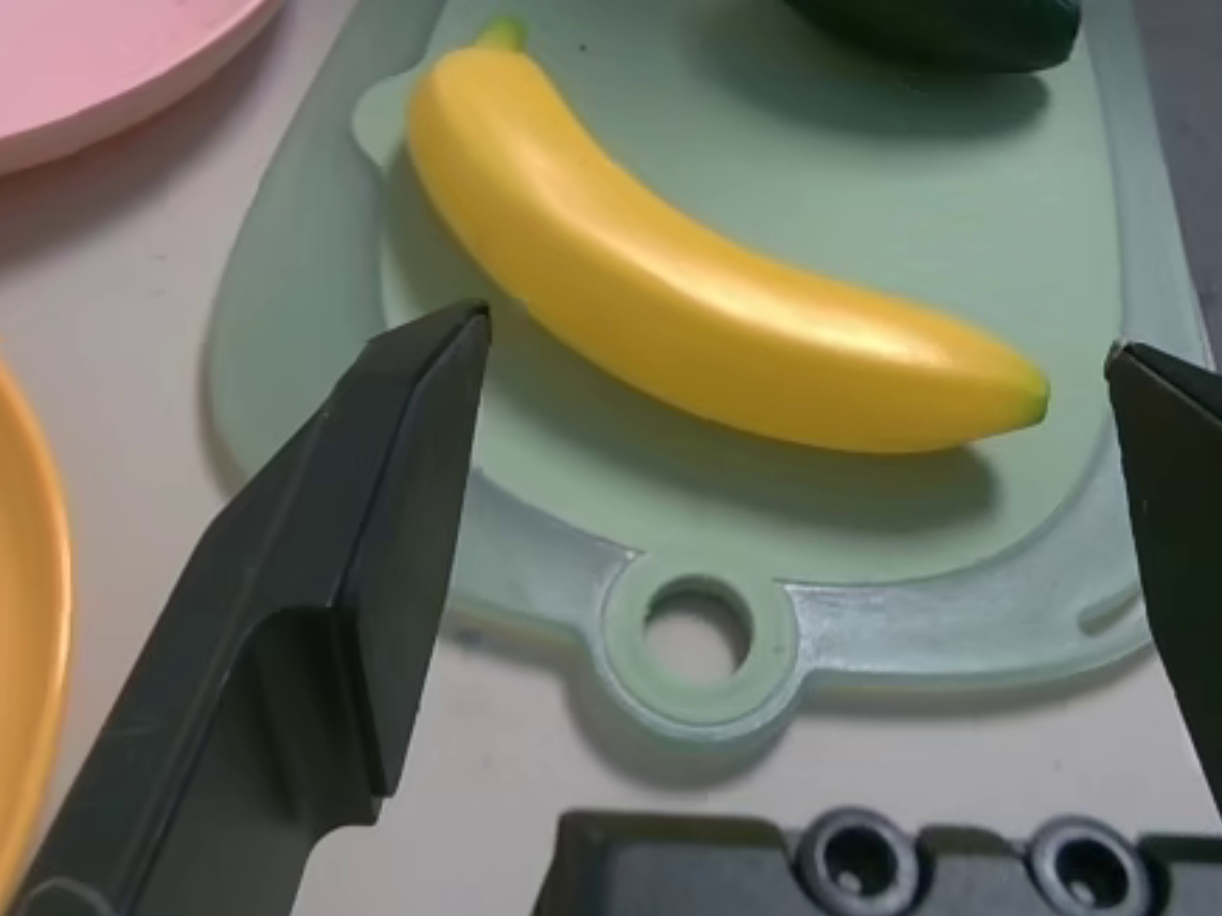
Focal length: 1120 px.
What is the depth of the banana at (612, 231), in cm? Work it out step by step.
Real span: about 13.2 cm
Endpoints: (411, 100), (942, 448)
Span in pixels = sqrt((942 - 411)^2 + (448 - 100)^2) = 635 px
Depth = focal length * real span / span in pixels = 1120 * 13.2 / 635 = 23.3 cm
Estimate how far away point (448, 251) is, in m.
0.245
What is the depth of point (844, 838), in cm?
6.1
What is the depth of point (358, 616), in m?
0.081
